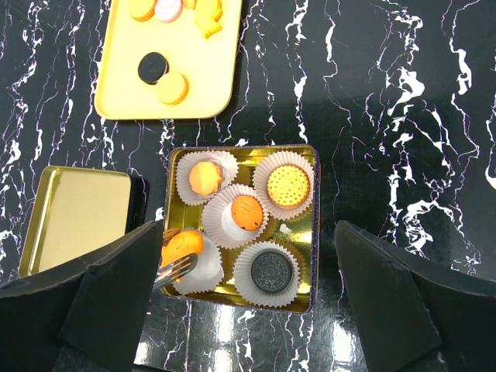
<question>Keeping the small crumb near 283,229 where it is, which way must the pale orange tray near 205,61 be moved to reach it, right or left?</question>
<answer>right</answer>
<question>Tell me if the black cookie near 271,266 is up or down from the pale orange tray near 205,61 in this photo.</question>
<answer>down</answer>
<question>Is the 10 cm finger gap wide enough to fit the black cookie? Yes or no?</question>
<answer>yes</answer>
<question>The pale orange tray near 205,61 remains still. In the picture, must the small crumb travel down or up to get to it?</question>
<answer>up</answer>
